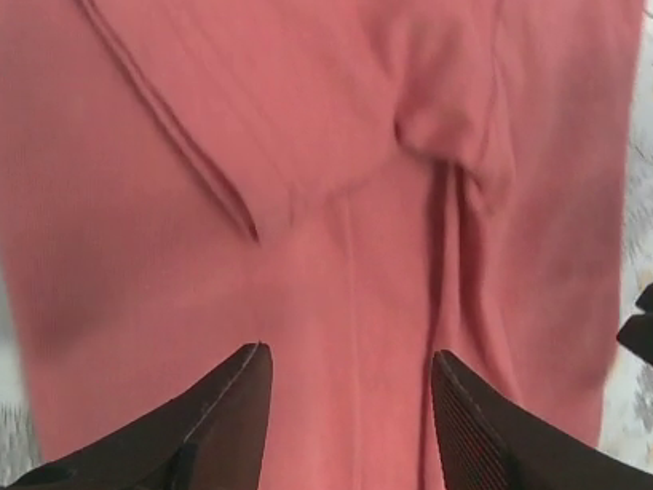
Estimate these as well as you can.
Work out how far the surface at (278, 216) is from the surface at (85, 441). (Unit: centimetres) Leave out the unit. 9.4
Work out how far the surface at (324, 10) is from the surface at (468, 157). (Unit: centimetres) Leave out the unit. 7.2
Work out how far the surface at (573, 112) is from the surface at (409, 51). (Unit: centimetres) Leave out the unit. 8.9
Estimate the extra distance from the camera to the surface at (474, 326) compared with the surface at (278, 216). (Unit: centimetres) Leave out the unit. 4.7
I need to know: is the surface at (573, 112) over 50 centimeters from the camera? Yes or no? No.
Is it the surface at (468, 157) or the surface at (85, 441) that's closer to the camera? surface at (85, 441)
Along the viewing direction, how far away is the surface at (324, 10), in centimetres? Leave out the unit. 20.3
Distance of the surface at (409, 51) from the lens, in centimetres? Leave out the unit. 22.0
